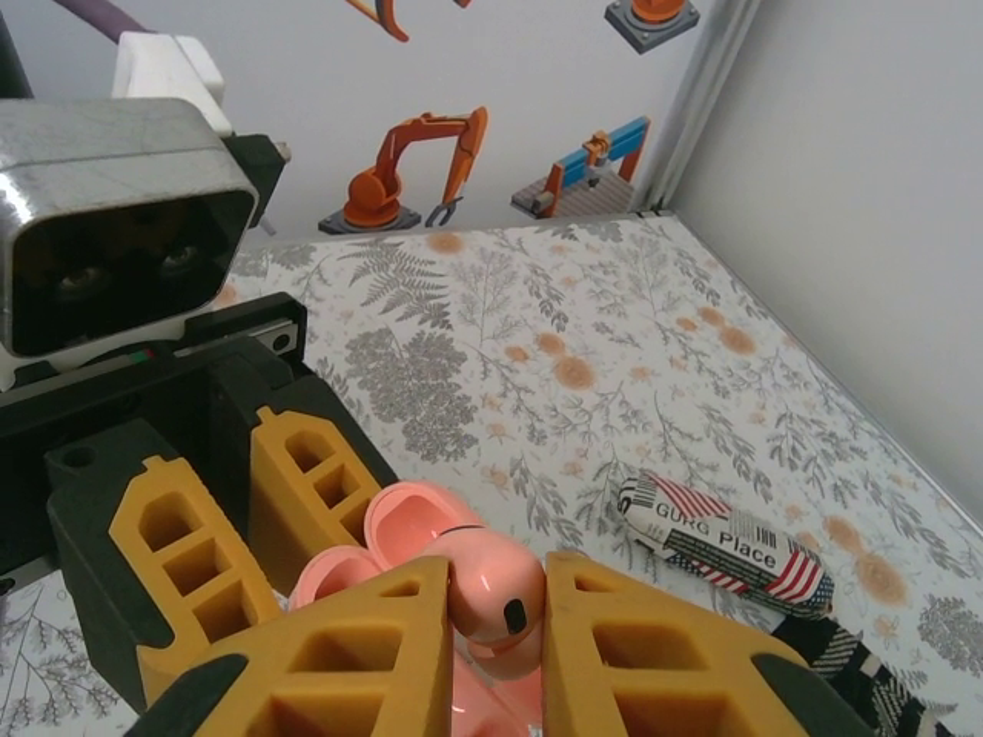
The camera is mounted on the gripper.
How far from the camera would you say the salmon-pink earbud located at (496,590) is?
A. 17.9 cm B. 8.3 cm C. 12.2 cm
B
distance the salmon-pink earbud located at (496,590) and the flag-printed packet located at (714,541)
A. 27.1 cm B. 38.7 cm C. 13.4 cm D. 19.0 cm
B
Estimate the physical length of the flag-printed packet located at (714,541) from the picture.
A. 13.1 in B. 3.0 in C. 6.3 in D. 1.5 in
C
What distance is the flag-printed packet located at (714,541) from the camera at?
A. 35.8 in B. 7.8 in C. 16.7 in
C
